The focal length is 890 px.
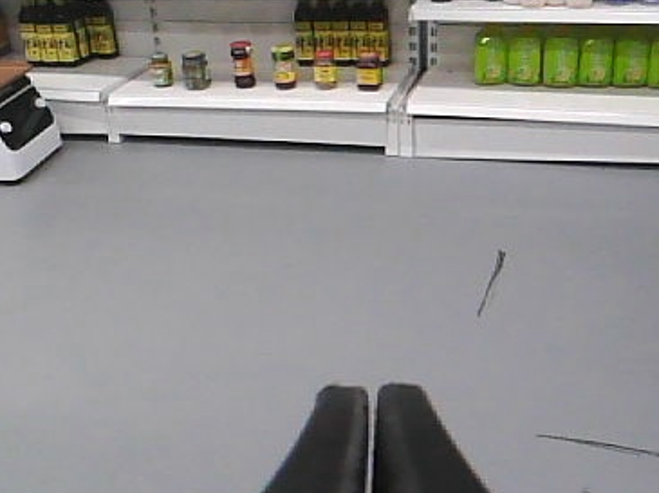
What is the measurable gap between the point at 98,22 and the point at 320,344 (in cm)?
179.0

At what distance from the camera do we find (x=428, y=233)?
219.5 centimetres

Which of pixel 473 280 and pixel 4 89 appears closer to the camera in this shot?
pixel 473 280

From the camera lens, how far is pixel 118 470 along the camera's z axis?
59.51 inches

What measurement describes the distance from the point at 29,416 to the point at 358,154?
4.367ft

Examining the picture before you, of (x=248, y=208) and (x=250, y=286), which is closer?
(x=250, y=286)

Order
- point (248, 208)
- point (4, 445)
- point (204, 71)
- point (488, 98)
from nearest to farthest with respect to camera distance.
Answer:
point (4, 445)
point (248, 208)
point (488, 98)
point (204, 71)

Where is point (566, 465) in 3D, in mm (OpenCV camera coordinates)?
(382, 355, 1445)

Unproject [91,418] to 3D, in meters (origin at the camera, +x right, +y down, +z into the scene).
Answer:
(-0.428, 0.308, 1.639)

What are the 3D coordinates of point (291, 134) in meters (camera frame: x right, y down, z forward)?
(-0.118, -0.339, 2.708)

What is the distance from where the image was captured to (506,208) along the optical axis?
228.8 cm

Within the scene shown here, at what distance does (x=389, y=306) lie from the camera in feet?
6.255

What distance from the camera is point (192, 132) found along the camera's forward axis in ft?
9.183

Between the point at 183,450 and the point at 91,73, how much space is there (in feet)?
6.038

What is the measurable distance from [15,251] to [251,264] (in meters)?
0.605

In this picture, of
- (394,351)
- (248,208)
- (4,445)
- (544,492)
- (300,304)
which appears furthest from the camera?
(248,208)

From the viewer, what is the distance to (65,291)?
206.0 centimetres

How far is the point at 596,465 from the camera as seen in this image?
1440mm

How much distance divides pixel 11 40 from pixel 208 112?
100.5 centimetres

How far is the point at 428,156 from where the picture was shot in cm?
261.9

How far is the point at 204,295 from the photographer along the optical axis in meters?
2.002

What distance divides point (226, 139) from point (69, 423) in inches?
53.56

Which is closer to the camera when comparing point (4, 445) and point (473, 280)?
point (4, 445)
